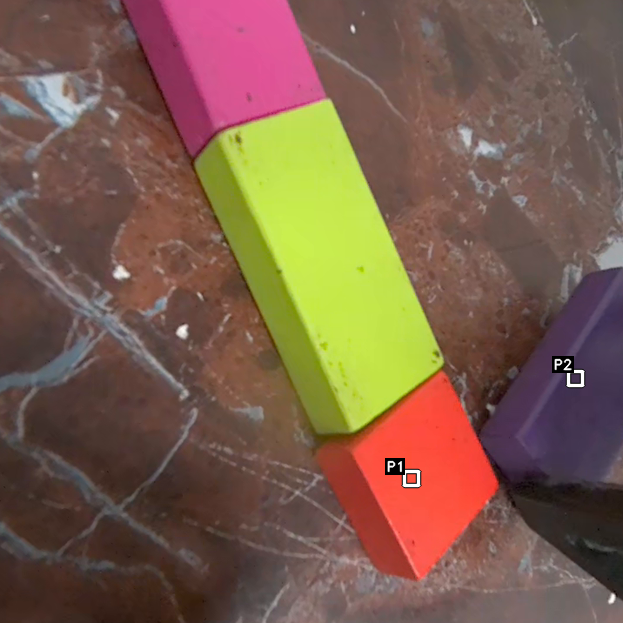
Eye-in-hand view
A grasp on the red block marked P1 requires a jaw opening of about 33 mm.
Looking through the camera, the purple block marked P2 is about 146 mm away.
